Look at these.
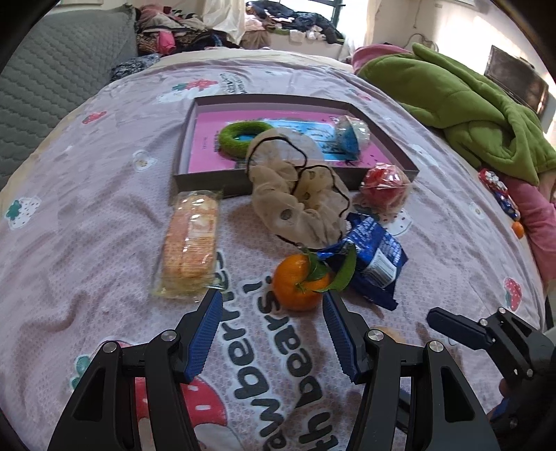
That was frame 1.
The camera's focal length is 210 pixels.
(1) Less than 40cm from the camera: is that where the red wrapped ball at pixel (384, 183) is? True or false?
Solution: True
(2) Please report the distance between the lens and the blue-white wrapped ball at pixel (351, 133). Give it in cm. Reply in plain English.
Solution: The camera sees the blue-white wrapped ball at pixel (351, 133) at a depth of 24.1cm.
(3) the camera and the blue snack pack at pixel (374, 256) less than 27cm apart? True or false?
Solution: True
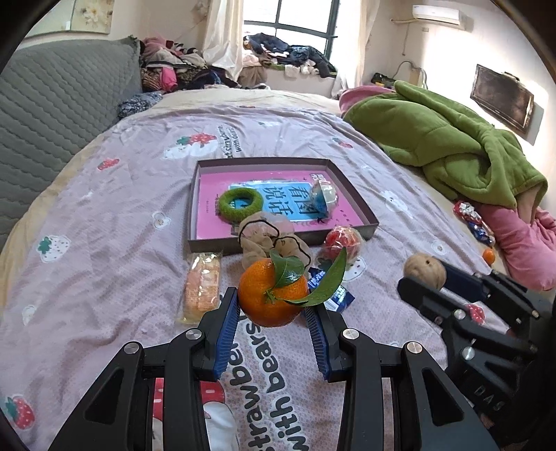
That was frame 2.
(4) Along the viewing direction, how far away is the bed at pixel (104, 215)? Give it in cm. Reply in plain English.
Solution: In this image, the depth of the bed at pixel (104, 215) is roughly 30.0cm.
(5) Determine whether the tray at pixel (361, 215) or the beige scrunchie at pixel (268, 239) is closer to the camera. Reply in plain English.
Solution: Out of the tray at pixel (361, 215) and the beige scrunchie at pixel (268, 239), closest to the camera is the beige scrunchie.
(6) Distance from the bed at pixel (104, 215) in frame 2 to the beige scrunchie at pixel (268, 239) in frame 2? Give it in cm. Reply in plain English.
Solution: The estimated distance from the bed at pixel (104, 215) in frame 2 to the beige scrunchie at pixel (268, 239) in frame 2 is 30.8cm.
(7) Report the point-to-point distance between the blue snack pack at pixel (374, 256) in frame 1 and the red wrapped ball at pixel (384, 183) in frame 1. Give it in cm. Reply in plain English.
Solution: As the crow flies, the blue snack pack at pixel (374, 256) in frame 1 to the red wrapped ball at pixel (384, 183) in frame 1 is 7.9cm.
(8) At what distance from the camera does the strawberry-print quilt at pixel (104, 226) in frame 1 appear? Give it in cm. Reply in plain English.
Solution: The camera is separated from the strawberry-print quilt at pixel (104, 226) in frame 1 by 15.7cm.
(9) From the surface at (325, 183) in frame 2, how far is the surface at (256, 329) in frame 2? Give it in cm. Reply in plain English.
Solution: Taking depth into account, the surface at (325, 183) in frame 2 and the surface at (256, 329) in frame 2 are 25.9cm apart.
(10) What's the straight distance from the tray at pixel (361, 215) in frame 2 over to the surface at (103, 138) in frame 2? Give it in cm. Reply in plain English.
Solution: Going straight from the tray at pixel (361, 215) in frame 2 to the surface at (103, 138) in frame 2 covers 87.8cm.
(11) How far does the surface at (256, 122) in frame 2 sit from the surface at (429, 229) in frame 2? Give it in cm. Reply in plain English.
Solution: The estimated distance from the surface at (256, 122) in frame 2 to the surface at (429, 229) in frame 2 is 61.6cm.
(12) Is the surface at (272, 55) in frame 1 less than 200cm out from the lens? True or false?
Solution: True
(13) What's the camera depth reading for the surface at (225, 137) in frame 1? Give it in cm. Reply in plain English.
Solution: The camera is separated from the surface at (225, 137) in frame 1 by 23.7cm.
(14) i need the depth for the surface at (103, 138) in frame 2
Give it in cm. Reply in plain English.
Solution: From the lens, the surface at (103, 138) in frame 2 is about 54.4cm away.
